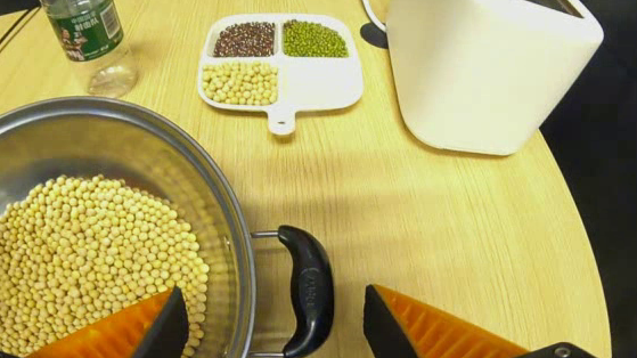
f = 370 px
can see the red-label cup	No
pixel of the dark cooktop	Not in the image
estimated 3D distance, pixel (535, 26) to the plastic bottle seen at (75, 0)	31.2 cm
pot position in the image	(32, 148)
